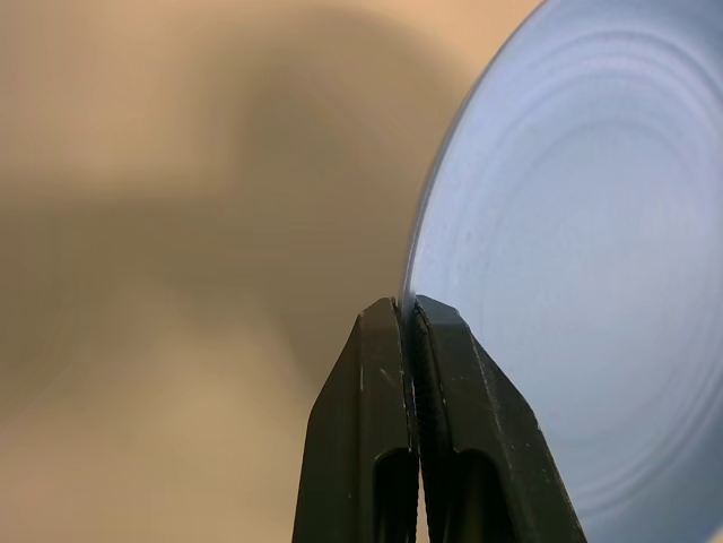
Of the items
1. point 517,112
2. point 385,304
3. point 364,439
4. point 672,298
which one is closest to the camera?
point 364,439

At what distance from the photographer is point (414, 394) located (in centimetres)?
7.8

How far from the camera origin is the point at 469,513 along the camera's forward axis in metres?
0.064

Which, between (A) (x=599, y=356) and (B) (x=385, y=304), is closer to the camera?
(B) (x=385, y=304)

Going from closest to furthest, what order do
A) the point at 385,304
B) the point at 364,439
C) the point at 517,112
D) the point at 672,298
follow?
the point at 364,439 < the point at 385,304 < the point at 517,112 < the point at 672,298

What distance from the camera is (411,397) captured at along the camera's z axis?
0.074 m

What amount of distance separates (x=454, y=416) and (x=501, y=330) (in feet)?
0.219

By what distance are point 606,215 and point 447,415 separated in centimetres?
10.5

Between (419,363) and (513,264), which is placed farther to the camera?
(513,264)

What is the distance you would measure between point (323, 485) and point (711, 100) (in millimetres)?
178

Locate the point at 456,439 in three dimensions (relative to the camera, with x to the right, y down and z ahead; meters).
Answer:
(0.013, 0.023, 0.061)

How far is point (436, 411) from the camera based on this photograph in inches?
2.68

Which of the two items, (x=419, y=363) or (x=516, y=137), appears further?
(x=516, y=137)

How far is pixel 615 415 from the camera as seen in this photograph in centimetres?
15.3

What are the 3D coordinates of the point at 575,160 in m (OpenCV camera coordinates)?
(0.064, -0.034, 0.132)

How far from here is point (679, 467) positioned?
0.167m

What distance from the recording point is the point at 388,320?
0.083 m

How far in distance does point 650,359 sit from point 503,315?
72mm

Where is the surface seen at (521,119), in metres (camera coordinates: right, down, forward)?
(0.044, -0.042, 0.121)

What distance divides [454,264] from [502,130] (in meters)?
0.038

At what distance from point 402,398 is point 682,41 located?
0.500 ft

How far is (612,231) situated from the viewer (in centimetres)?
13.9

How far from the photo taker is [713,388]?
17.5 centimetres
